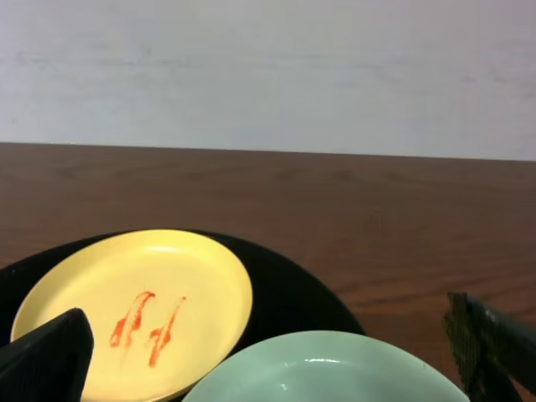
Horizontally, is the gripper to the left or right of the mint plate at column 324, row 374 in the frame? -> Left.
If someone slid the yellow plate at column 134, row 307 over to the mint plate at column 324, row 374, would it travel up or down in the frame? -> Down.
moving the gripper 0.21 metres forward: do the fingertips end up past the mint plate at column 324, row 374? Yes or no? -> Yes.
gripper goes 0.3 metres forward, fingertips short of the yellow plate at column 134, row 307? Yes or no? -> No.
Does the yellow plate at column 134, row 307 have to move left or right to be centred horizontally in the picture? -> Right.
